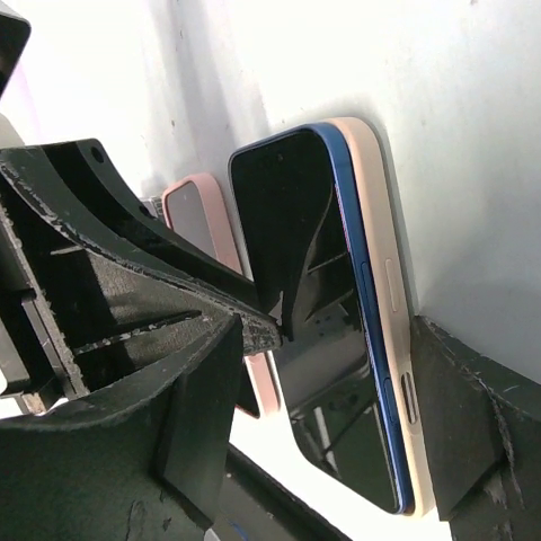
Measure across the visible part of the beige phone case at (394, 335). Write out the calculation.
True size: about 13.6 cm
Edges: (349, 117), (431, 507)
Size in the image = sqrt((431 - 349)^2 + (507 - 117)^2) = 399 px
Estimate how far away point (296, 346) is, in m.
0.182
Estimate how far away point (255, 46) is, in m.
0.182
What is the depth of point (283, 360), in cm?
19.4
